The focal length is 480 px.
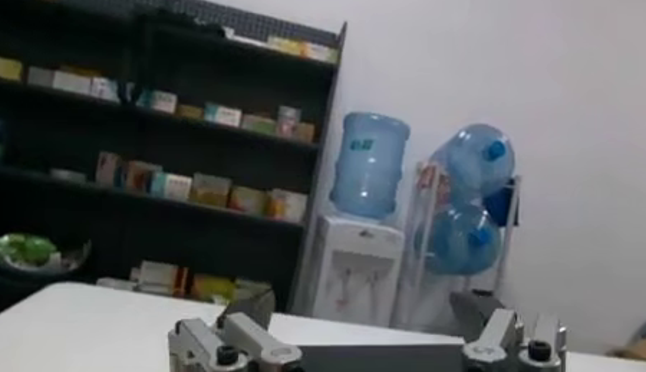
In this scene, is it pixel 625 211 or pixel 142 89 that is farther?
pixel 625 211

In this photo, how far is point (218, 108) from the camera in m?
1.875

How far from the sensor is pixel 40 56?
1.885m

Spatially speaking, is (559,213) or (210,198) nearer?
(210,198)

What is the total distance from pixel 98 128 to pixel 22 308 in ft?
4.969

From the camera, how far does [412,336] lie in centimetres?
74.3

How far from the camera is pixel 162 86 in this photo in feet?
6.372

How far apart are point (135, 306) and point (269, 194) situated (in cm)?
128.9

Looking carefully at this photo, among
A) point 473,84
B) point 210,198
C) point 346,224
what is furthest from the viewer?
point 473,84

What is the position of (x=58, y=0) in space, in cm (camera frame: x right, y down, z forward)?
(-92.3, -64.5, 168.9)

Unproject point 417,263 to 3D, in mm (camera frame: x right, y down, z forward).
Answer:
(377, 310, 1879)

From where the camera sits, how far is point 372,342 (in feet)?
2.221

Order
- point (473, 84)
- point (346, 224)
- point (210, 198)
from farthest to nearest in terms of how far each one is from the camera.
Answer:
point (473, 84)
point (210, 198)
point (346, 224)

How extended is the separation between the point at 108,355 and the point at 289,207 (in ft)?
4.387

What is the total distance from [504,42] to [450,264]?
1.084 meters

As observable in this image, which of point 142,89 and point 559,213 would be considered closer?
point 142,89

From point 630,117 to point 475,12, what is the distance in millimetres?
935

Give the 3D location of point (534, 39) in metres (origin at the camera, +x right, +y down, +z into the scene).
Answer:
(0.988, -0.681, 2.170)

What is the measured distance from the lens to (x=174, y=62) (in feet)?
6.377

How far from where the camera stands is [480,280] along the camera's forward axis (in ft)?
7.005

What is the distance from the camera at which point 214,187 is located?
1905mm

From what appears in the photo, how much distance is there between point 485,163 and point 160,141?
4.232 ft

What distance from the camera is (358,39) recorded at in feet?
6.780
